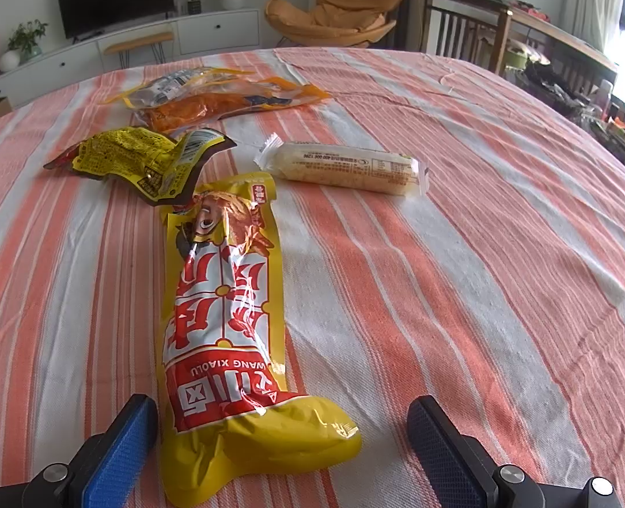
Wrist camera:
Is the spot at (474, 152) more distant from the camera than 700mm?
no
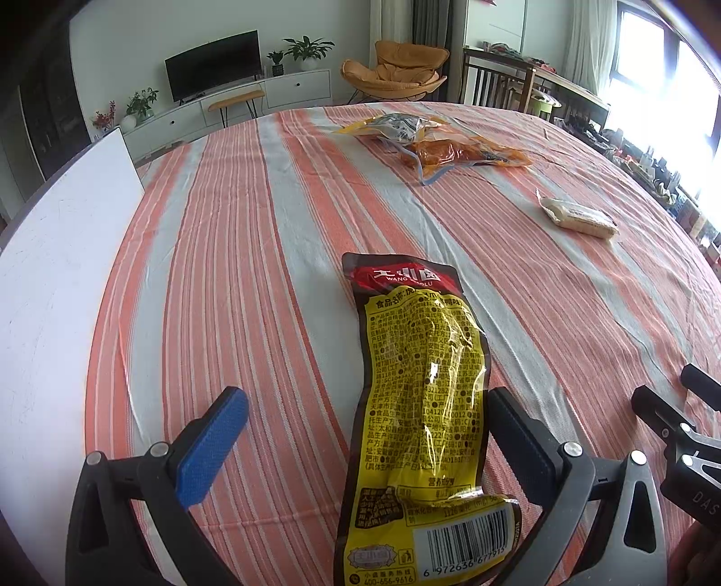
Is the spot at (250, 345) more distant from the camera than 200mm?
no
